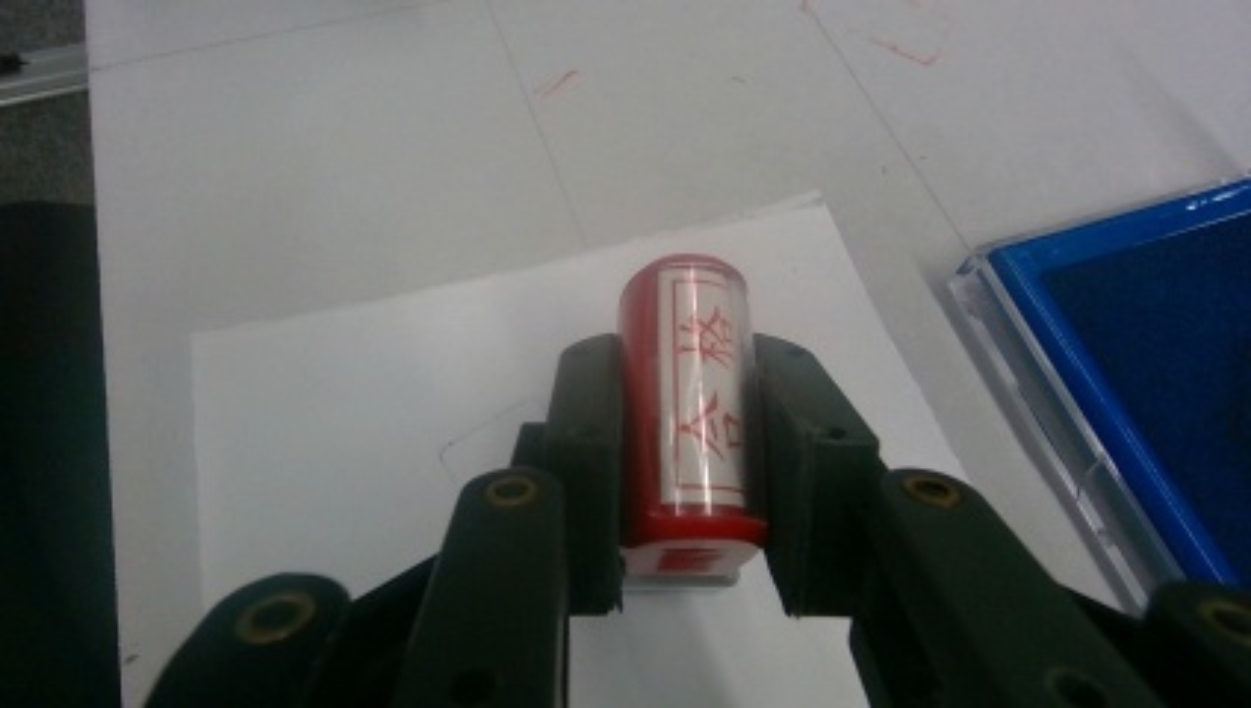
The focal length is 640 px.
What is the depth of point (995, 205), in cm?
16.8
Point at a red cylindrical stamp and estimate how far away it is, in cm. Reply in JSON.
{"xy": [691, 520], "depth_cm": 8.2}
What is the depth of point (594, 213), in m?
0.159
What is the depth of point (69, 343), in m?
0.204
